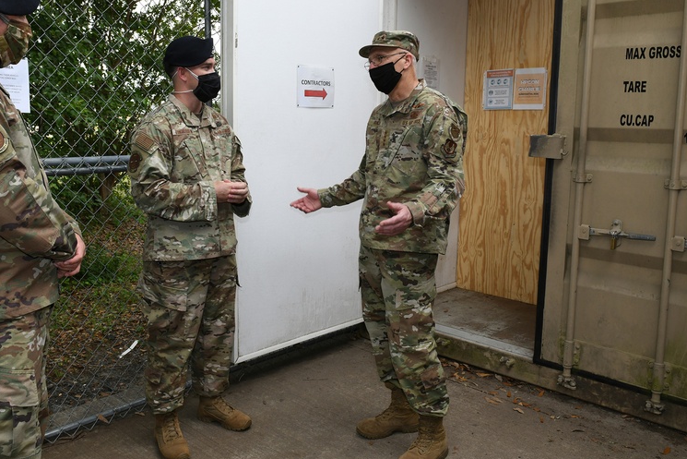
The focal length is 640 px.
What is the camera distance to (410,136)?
117 inches

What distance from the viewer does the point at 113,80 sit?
433 cm

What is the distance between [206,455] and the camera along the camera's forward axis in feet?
10.2

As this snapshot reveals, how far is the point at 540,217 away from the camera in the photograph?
16.3 feet

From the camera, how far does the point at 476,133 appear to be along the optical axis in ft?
17.3

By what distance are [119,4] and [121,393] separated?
2.81m

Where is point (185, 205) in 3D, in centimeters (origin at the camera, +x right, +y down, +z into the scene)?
(-71, -11, 283)

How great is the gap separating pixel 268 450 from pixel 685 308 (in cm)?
219

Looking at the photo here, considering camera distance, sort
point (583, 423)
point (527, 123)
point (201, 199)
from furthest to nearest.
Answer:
point (527, 123) > point (583, 423) > point (201, 199)

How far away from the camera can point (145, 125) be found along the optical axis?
2.89m

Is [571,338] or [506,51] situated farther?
[506,51]

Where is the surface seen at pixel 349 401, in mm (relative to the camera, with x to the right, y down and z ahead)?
(29, 986, 3731)

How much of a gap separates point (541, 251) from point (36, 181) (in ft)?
9.21

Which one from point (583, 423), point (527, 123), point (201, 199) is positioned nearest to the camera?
point (201, 199)

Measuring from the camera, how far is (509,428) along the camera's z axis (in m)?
3.46

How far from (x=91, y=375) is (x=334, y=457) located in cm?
173

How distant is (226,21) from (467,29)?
8.33 feet

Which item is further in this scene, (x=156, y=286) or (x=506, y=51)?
(x=506, y=51)

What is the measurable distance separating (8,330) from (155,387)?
116 centimetres

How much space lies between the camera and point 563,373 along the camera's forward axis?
373 cm

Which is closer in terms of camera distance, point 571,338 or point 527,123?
point 571,338

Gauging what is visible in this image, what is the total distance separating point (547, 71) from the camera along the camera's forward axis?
4847mm

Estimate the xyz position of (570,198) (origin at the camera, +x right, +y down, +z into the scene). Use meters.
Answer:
(1.26, -0.18, 3.63)
